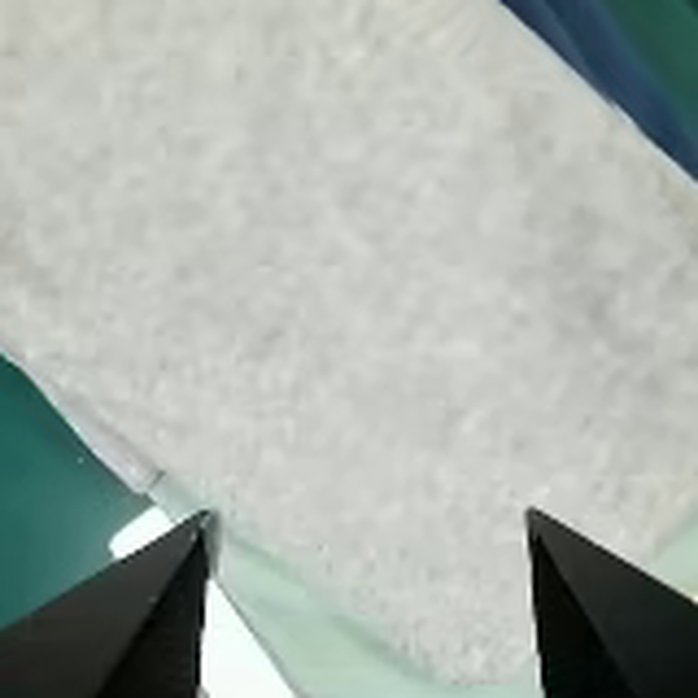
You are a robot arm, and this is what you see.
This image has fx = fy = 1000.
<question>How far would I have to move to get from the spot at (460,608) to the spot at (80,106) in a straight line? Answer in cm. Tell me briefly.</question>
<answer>The straight-line distance between the spot at (460,608) and the spot at (80,106) is 22.6 centimetres.</answer>
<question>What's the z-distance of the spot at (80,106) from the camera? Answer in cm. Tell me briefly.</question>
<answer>The spot at (80,106) lies at roughly 35.9 centimetres from the camera.</answer>
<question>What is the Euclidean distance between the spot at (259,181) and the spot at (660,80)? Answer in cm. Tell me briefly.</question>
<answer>The real-world distance between the spot at (259,181) and the spot at (660,80) is approximately 16.1 centimetres.</answer>
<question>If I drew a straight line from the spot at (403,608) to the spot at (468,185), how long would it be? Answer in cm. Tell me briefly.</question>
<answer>The real-world distance between the spot at (403,608) and the spot at (468,185) is approximately 15.3 centimetres.</answer>
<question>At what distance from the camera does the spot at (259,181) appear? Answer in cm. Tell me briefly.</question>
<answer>The spot at (259,181) is at a depth of 35.6 centimetres.</answer>
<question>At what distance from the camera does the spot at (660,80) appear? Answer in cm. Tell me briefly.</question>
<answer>The distance from the camera to the spot at (660,80) is 39.2 centimetres.</answer>
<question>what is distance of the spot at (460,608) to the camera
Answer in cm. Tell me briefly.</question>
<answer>From the viewpoint of this photo, the spot at (460,608) is 35.7 centimetres away.</answer>
